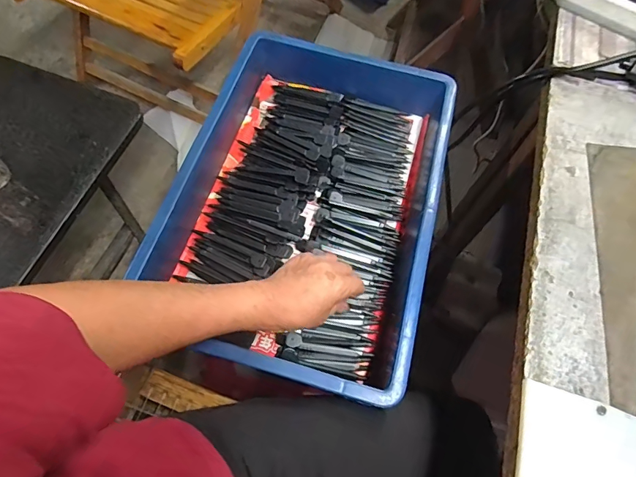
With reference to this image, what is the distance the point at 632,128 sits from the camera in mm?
427

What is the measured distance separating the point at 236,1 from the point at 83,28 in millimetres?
471

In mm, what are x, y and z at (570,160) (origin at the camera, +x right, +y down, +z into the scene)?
(237, -73, 400)

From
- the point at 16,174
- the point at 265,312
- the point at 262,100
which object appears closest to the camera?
the point at 265,312

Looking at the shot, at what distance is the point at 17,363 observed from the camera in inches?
7.64

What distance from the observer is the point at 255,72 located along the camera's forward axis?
605 mm

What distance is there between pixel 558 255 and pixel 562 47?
0.252 meters

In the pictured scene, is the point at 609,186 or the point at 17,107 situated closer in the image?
the point at 609,186

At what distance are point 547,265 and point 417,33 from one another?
1.160 metres

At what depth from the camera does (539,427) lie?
28.7cm

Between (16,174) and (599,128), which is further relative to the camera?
(16,174)

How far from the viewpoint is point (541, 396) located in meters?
0.298

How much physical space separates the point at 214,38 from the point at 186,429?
77.7cm

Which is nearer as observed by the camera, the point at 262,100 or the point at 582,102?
the point at 582,102

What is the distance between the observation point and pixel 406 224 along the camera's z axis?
1.782 feet

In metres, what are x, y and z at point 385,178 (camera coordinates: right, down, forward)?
(0.089, -0.081, 0.562)

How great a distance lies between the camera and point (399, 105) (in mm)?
623

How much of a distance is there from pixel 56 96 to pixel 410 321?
1.697ft

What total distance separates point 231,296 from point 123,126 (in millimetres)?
306

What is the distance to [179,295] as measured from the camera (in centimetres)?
32.9

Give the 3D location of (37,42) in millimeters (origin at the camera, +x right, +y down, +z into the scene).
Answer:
(-844, -591, 1231)

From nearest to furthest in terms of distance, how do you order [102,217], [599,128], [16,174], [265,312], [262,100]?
[265,312] < [599,128] < [16,174] < [262,100] < [102,217]

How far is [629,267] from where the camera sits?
0.353 metres
